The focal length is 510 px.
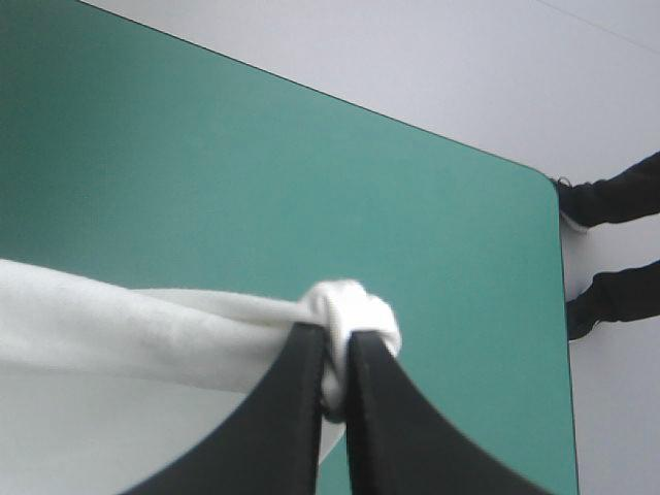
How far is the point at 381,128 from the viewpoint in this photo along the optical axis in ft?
1.760

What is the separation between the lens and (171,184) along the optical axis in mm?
437

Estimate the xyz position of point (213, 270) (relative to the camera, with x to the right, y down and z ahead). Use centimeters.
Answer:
(-9.4, 3.8, 41.6)

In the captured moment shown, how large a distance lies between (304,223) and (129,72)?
0.209 m

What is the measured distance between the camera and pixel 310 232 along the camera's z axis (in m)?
0.459

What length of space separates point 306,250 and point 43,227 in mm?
206

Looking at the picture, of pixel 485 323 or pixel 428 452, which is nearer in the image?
pixel 428 452

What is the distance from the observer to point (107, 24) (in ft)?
1.578

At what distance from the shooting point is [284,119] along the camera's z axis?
0.500 meters

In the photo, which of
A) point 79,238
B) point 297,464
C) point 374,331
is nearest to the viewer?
point 297,464

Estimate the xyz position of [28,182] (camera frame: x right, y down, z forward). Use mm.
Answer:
(-234, -32, 401)

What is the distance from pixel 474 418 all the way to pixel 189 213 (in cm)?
29.6

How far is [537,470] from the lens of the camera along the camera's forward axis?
430 millimetres

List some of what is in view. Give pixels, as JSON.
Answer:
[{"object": "T-shirt", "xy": [350, 309]}]

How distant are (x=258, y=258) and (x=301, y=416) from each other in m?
0.358

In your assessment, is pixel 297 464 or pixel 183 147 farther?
pixel 183 147

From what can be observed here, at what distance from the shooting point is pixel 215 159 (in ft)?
1.507

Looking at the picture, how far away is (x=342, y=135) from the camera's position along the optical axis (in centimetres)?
51.6
